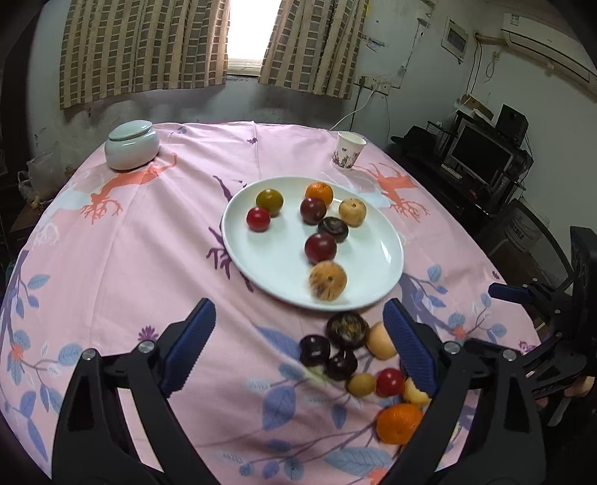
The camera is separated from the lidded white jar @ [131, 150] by 14 inches.
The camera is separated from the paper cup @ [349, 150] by 19 inches.
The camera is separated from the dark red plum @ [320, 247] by 11 inches.
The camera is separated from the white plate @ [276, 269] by 11 inches.
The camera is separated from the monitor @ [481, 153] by 42 inches.
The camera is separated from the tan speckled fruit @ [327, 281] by 10 inches.
